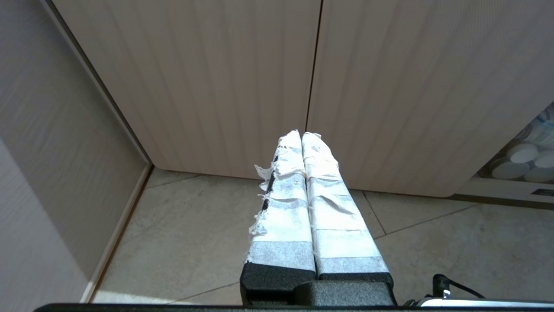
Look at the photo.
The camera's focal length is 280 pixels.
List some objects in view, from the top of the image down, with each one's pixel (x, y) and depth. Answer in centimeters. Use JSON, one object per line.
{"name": "wooden cabinet", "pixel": [410, 96], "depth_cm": 51.3}
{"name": "white plastic container", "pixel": [520, 153], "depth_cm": 69.3}
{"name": "white plastic container", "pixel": [502, 169], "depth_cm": 75.3}

